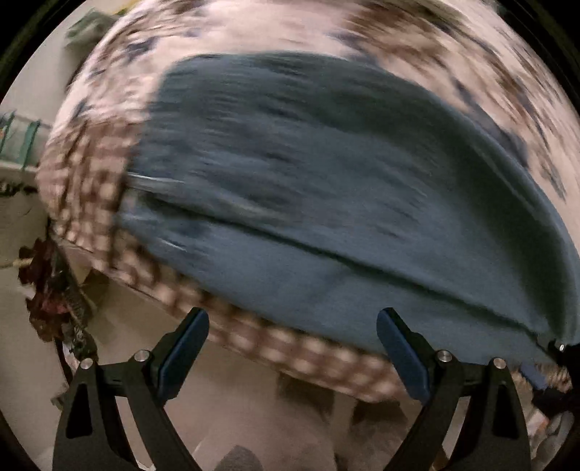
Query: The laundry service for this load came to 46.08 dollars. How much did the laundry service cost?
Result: 46.08 dollars
Query: Estimate the distance from the camera to the point at (421, 93). Reply in plain English.
Result: 0.135 metres.
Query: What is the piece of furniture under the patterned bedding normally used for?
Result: Sleeping
Query: What is the Euclidean distance between the point at (421, 93) and the brown checked blanket at (308, 359)? Reply in plain English.
Result: I'd say 0.249 metres.
Query: Would you say the brown checked blanket at (308, 359) is behind the point at (401, 143), depth-wise, from the camera's view?
Result: Yes
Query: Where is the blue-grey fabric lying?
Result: It is lying on top of a bed with patterned covers.
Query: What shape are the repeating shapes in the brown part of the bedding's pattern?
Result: Small squares
Query: does the camera sit more than 0.07 metres from the point at (120, 108)
Result: Yes
